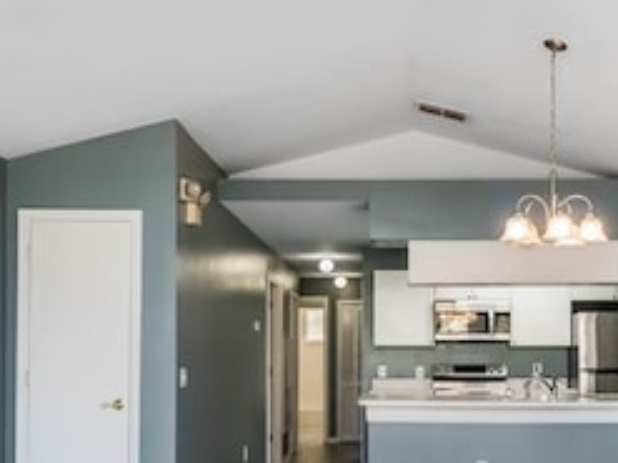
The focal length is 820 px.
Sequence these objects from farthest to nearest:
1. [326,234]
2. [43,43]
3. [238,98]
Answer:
1. [326,234]
2. [238,98]
3. [43,43]

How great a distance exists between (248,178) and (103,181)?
1419 mm

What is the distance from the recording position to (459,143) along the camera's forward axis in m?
5.94

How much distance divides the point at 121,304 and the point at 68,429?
79 cm

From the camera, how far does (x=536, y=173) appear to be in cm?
599

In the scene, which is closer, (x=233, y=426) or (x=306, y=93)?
(x=306, y=93)

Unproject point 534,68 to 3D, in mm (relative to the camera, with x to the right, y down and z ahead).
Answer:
(1182, -837, 4310)

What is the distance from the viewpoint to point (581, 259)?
18.9ft

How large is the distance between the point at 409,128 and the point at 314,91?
1249mm

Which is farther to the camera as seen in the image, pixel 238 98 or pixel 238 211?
pixel 238 211

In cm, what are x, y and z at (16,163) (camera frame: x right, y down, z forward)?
(-169, -37, 518)

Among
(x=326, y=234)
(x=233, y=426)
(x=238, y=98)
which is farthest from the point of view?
(x=326, y=234)

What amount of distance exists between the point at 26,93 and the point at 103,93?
1.21 ft

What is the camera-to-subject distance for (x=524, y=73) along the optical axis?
4.41m

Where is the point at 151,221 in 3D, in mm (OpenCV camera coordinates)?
(-907, -38, 5040)

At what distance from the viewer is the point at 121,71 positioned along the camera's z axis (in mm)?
4261

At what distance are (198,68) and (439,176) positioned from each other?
7.65ft

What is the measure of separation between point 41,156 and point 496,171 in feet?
10.0

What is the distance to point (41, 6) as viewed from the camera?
348cm

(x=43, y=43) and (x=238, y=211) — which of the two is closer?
(x=43, y=43)

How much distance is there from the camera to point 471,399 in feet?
18.9

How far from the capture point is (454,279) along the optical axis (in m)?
5.93

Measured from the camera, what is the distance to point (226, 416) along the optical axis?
607 centimetres
